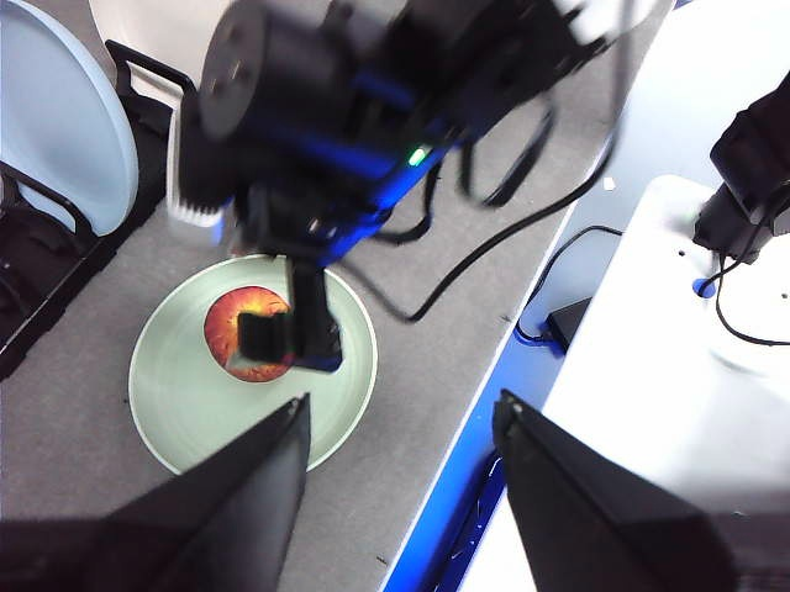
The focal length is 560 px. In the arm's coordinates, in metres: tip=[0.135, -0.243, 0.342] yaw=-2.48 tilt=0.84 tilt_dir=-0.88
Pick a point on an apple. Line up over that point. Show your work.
Apple: pixel (224, 323)
Spot straight below the gripper: (425, 543)
Error right in the image ~ -0.148 m
Error up in the image ~ 0.150 m
Image right, in the arm's axes = (cos(yaw), sin(yaw)) = (cos(-2.48), sin(-2.48)) = (-0.789, -0.614)
Image up, in the arm's axes = (-sin(yaw), cos(yaw)) = (0.614, -0.789)
Move = error right * image right + error up * image up = -0.148 * (-0.789, -0.614) + 0.150 * (0.614, -0.789) = (0.209, -0.027) m
Target = tip + move = (0.135, -0.243) + (0.209, -0.027) = (0.344, -0.270) m
Length of the move = sqrt(0.209**2 + (-0.027)**2) = 0.211 m
Lined up to begin with (within 0.02 m)? 0.211 >= 0.02, so no
